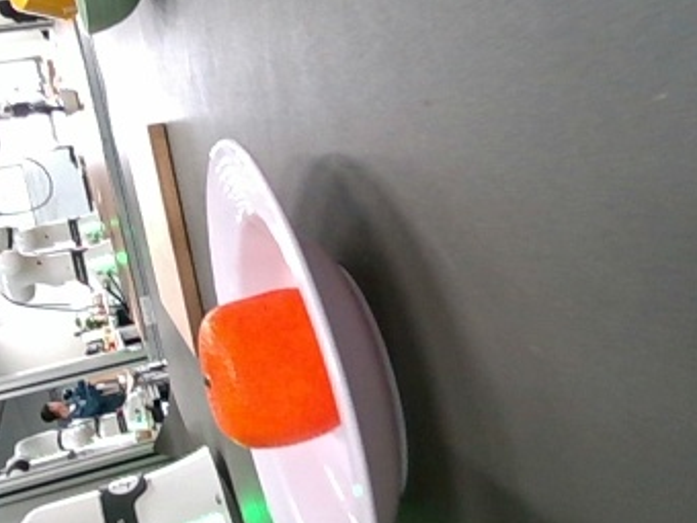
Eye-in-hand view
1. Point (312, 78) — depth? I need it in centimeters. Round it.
I'd say 31 centimeters.
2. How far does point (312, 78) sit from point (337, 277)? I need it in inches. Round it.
Looks like 3 inches.
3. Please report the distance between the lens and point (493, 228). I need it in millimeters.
Close to 198 millimeters.
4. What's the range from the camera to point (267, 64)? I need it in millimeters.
I'd say 368 millimeters.
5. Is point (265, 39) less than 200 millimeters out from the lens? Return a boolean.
false
